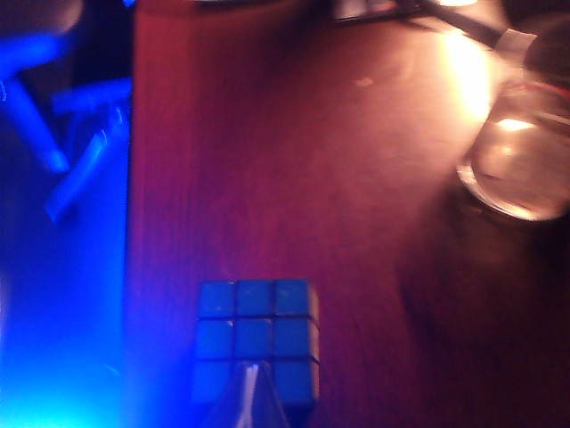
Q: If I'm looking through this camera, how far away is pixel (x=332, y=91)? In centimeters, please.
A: 31.2 cm
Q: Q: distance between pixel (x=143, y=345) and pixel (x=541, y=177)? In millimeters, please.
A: 264 mm
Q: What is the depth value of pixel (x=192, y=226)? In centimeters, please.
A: 28.2 cm
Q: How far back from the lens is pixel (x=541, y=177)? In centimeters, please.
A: 24.5 cm
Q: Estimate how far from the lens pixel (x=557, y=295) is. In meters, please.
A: 0.241 m
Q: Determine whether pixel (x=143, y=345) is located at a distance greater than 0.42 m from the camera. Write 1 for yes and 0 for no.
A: 0
